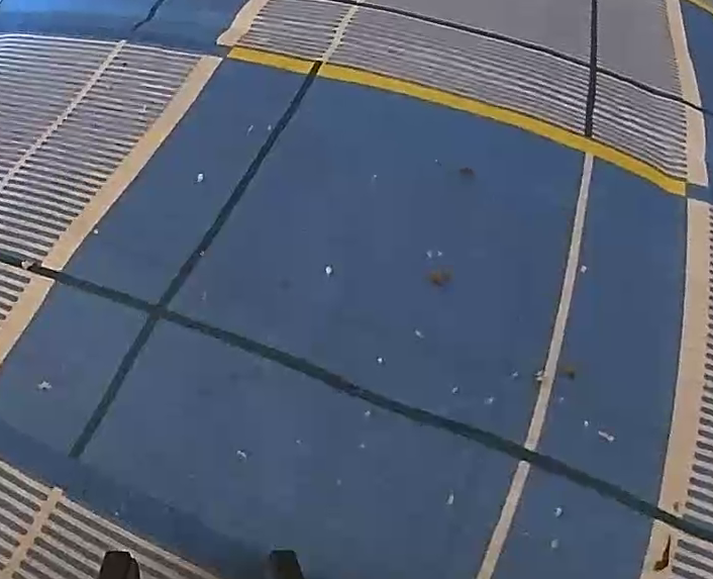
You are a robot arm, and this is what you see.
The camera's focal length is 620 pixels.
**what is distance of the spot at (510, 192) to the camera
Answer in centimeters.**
17.8

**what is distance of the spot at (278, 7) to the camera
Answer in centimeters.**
23.2

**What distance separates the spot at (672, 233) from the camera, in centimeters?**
17.3

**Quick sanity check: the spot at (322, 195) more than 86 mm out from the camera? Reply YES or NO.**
YES

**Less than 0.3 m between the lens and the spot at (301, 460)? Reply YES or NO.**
YES

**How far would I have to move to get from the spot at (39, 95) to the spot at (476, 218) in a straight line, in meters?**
0.160

